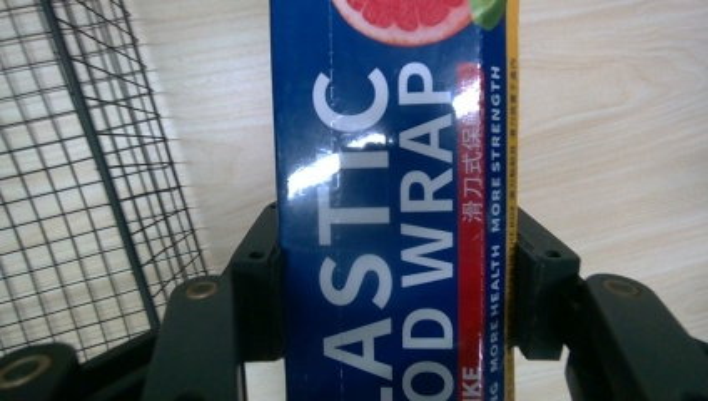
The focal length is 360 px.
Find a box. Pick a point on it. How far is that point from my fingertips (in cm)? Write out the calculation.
Where the fingertips would meet: pixel (385, 224), depth ≈ 11.4 cm
Box: pixel (396, 82), depth ≈ 6.2 cm
Ahead = object depth - fingertip depth = 6.2 - 11.4 = -5.2 cm
Right of the fingertips ≈ -0.2 cm
Down from the fingertips ≈ -2.8 cm
Distance = sqrt(ahead^2 + right^2 + down^2) = sqrt((-5.2)^2 + (-0.2)^2 + (-2.8)^2) = 5.9 cm
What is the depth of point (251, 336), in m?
0.069
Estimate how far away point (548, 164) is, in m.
0.233
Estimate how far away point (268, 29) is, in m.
0.198
